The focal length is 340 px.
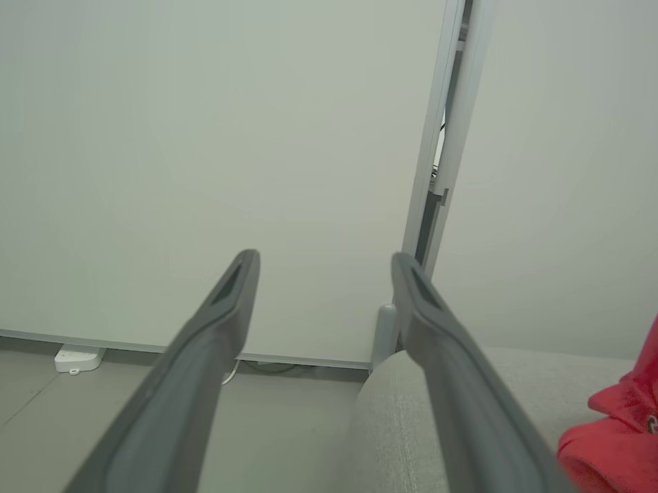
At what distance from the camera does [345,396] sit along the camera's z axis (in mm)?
794

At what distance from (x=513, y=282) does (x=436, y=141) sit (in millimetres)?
346

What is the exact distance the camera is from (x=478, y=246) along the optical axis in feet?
2.23

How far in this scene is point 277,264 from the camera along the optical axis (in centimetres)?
70.2

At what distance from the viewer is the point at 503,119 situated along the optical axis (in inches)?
23.11

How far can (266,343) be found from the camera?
0.78 metres

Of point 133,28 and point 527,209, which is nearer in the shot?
point 133,28

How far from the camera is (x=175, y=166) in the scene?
0.63 meters

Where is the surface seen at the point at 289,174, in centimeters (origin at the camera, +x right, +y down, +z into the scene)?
(-7.5, -13.6, 63.1)

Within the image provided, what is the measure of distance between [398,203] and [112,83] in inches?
22.04

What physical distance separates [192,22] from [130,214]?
1.221 ft

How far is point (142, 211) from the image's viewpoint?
66.2cm

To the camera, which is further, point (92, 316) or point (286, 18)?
point (92, 316)

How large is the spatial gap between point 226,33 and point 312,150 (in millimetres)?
236

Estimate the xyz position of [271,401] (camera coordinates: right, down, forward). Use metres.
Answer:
(-0.133, 0.354, 0.765)

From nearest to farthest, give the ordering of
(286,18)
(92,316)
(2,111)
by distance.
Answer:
(286,18), (2,111), (92,316)

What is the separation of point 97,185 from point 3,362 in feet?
1.78

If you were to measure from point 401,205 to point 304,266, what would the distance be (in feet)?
0.77

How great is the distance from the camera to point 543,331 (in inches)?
29.73

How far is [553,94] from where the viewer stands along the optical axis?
56.8 centimetres

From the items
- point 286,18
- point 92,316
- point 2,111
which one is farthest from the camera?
point 92,316

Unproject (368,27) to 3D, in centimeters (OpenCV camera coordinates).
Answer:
(6.4, -35.9, 53.9)

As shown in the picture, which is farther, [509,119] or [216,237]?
[216,237]
